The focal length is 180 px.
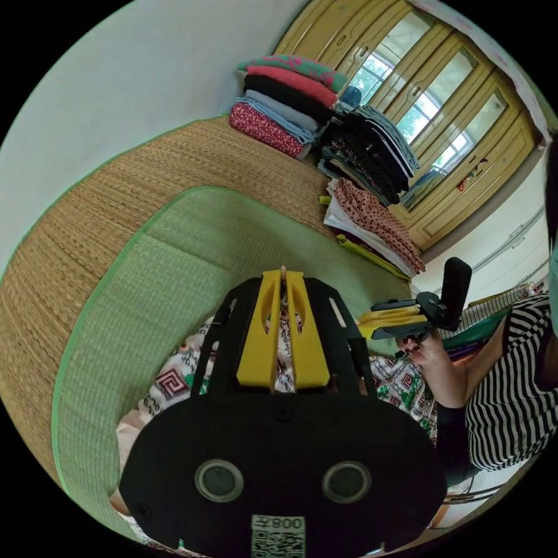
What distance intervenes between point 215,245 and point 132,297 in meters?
0.19

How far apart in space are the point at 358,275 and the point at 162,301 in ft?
1.64

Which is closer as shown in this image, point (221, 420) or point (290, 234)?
point (221, 420)

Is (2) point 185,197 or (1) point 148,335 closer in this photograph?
(1) point 148,335

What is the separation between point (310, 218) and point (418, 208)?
4.590ft

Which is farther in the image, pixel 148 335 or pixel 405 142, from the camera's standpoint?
pixel 405 142

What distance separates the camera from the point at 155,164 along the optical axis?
387 millimetres

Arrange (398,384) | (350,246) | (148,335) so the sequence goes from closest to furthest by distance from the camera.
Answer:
(148,335) → (398,384) → (350,246)

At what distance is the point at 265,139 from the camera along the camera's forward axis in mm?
687

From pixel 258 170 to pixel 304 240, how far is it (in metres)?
0.33

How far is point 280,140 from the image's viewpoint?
68.0cm

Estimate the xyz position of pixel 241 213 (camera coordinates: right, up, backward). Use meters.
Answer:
(-0.094, 0.165, -0.424)

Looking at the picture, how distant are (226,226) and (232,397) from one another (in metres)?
0.39

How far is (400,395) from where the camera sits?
1.081ft

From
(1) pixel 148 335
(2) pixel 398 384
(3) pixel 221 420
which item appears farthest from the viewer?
(2) pixel 398 384

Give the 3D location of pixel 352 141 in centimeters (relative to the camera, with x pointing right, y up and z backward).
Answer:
(34.9, 66.0, -65.4)

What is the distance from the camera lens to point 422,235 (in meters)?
1.35

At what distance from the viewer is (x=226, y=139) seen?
60.1 cm

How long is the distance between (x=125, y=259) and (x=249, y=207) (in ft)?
1.06

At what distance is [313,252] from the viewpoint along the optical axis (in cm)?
46.8

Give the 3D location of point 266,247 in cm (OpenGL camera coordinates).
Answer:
(-2.9, 7.3, -40.6)

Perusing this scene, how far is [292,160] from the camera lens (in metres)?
0.73

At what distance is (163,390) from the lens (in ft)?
0.66
